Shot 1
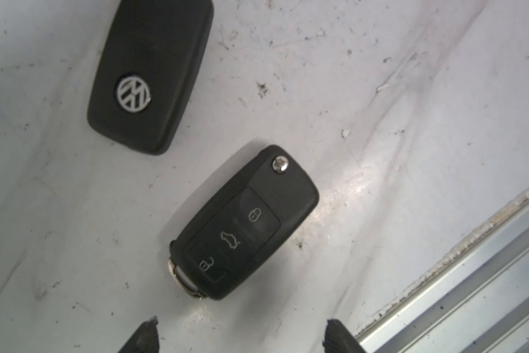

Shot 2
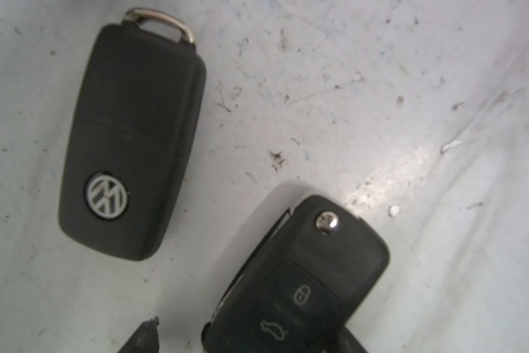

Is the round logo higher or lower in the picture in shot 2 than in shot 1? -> lower
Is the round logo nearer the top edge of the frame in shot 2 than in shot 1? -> no
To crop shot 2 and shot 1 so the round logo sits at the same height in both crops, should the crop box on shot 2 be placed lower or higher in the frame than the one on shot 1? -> lower
